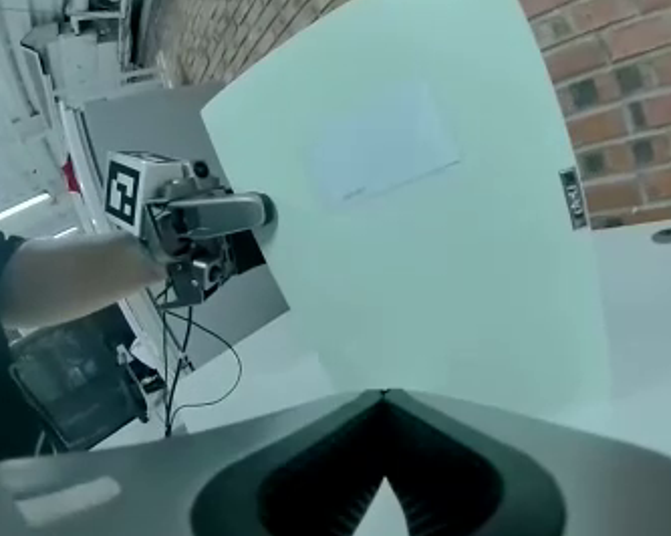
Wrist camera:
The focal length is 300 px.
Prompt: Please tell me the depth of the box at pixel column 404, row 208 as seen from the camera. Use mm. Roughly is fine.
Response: roughly 186 millimetres

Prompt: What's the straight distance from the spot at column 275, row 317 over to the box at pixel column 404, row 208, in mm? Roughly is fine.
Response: roughly 943 millimetres

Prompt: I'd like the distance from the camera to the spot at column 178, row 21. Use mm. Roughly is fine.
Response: roughly 1217 millimetres

